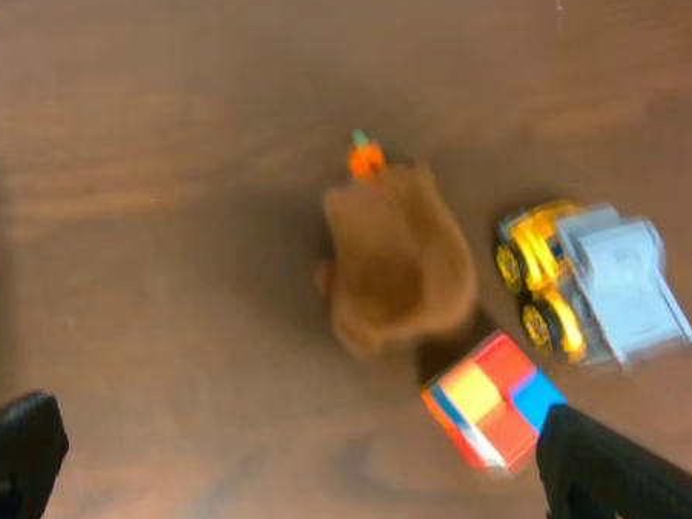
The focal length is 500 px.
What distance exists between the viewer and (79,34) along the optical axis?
1.298ft

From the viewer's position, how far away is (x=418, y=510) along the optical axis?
29.5 centimetres

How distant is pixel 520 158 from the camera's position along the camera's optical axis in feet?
1.278

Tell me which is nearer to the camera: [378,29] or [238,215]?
[238,215]

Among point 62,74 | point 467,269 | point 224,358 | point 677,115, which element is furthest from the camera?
point 677,115

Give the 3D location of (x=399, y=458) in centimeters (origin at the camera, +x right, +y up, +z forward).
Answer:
(3.1, -11.9, 30.4)

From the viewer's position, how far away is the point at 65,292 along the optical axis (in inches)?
12.52

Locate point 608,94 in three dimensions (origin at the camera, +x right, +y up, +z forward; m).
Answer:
(0.209, 0.133, 0.420)

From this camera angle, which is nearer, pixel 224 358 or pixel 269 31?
pixel 224 358

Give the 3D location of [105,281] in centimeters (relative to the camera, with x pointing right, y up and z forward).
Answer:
(-16.4, -1.5, 32.3)

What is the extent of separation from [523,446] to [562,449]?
18.5cm

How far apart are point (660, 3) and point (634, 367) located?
0.331 metres

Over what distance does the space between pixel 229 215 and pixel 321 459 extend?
17.4 centimetres

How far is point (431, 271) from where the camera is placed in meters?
0.274

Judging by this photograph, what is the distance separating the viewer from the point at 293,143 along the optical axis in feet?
1.235

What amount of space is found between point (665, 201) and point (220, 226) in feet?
1.063

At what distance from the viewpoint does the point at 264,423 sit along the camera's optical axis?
0.302 metres

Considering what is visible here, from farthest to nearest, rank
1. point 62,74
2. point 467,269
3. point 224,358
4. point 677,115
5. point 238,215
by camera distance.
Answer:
point 677,115 → point 62,74 → point 238,215 → point 224,358 → point 467,269

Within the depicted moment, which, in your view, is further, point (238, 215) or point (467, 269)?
point (238, 215)

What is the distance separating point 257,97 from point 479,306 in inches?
9.05

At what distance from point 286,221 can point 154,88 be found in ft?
0.524

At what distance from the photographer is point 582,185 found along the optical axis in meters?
0.386

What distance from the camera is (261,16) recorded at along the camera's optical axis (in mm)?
420
